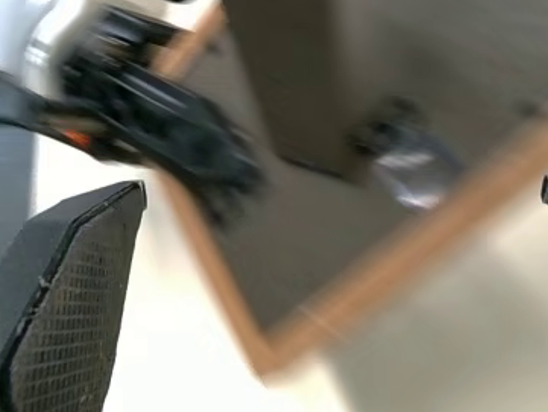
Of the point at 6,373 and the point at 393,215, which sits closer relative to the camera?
the point at 6,373

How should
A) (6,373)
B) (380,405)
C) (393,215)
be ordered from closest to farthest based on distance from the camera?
(6,373) < (393,215) < (380,405)

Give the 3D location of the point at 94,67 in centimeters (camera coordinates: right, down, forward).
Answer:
(-6.8, -5.2, 22.4)

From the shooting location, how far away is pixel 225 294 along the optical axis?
22.3 centimetres

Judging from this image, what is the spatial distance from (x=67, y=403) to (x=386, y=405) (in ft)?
0.679

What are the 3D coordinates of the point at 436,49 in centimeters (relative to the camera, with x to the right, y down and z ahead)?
(5.1, -4.9, 18.3)

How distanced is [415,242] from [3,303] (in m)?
0.132

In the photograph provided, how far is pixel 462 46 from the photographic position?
0.177 m

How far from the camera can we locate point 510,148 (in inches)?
6.33

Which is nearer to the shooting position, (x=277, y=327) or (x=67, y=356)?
(x=67, y=356)

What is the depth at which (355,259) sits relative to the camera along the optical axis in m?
0.190

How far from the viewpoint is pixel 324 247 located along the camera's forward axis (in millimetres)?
198

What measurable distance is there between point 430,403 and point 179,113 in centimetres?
15.5

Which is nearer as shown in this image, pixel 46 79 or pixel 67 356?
pixel 67 356

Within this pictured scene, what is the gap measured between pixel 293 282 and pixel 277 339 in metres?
0.020

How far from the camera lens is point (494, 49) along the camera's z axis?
17.0 cm

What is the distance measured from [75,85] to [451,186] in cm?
14.7

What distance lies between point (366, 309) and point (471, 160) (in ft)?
0.182

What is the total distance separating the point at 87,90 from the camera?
0.749 ft

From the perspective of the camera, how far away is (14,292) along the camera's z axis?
2.64 inches

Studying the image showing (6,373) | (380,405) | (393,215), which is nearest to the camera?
(6,373)

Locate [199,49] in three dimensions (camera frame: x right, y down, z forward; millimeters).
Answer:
(-30, -64, 239)

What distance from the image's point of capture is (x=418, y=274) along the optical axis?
179mm
